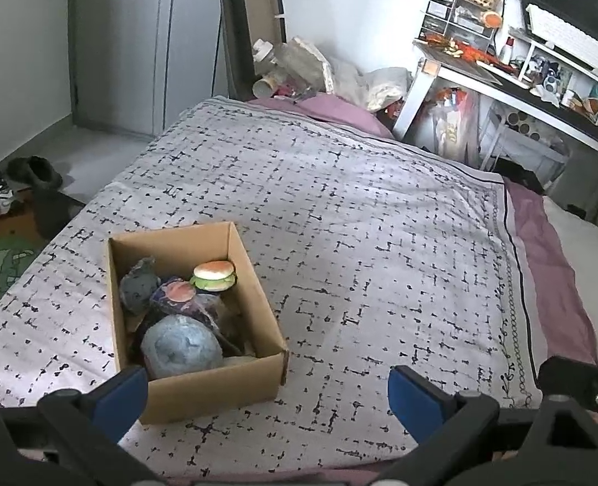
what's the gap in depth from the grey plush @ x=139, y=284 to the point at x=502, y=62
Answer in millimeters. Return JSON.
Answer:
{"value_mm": 642}
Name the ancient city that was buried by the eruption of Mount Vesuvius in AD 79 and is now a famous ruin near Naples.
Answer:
Pompeii
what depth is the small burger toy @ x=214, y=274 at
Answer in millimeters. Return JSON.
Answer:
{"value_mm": 475}
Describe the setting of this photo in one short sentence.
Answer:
It is a bedroom with a patterned sheet over the bed and a cluttered desk behind it.
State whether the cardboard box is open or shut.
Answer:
Open at the top
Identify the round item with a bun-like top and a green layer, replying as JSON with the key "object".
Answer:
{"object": "toy burger"}
